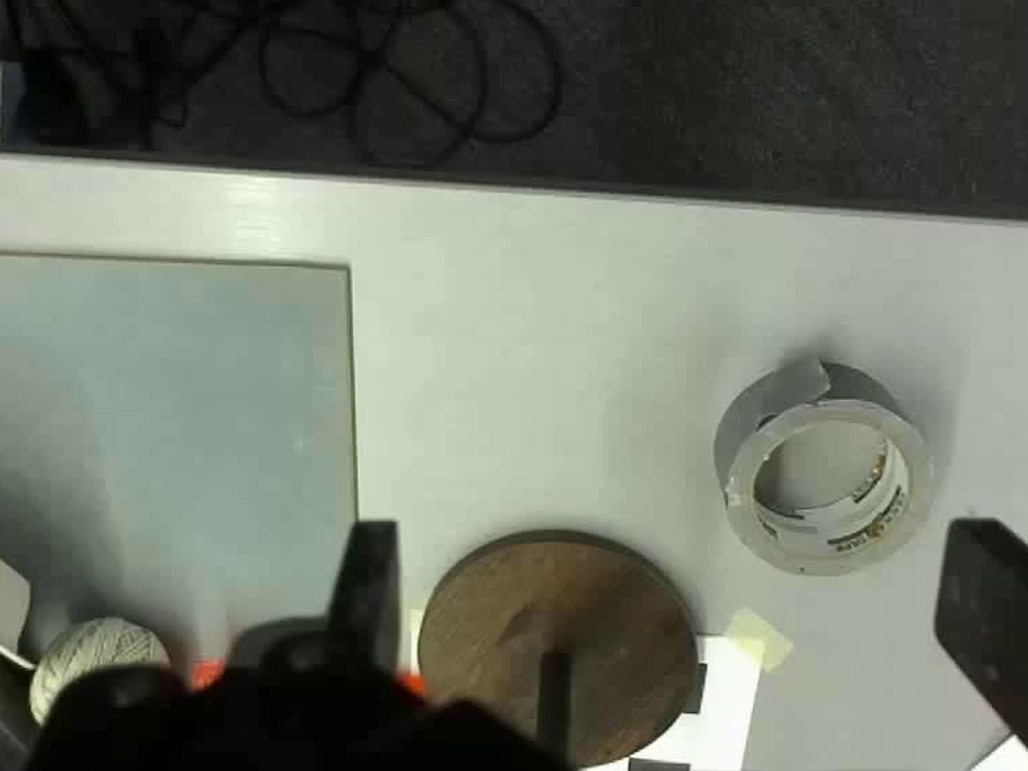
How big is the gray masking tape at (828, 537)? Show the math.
True size ~ 10.9 cm
Edge pixels: (751, 386), (885, 555)
Size in the image = sqrt((885 - 751)**2 + (555 - 386)**2) = 216 px
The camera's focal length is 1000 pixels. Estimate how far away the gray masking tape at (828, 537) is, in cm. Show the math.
Depth = focal length * true size / size in the image = 1000 * 10.9 / 216 = 50.5 cm
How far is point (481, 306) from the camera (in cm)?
53.8
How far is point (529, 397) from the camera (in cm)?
55.7
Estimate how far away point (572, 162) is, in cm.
127.5
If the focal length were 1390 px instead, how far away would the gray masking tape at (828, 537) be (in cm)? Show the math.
Depth = focal length * true size / size in the image = 1390 * 10.9 / 216 = 70.1 cm
